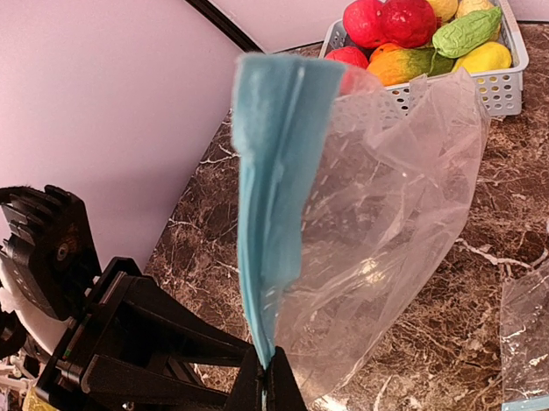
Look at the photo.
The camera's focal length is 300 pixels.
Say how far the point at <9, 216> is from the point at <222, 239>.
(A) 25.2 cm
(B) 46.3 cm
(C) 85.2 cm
B
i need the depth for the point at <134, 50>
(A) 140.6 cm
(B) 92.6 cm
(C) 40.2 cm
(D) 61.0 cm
D
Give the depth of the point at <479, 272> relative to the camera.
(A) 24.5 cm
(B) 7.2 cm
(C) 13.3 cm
A
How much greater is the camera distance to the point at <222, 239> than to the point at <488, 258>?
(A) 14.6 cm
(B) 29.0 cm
B
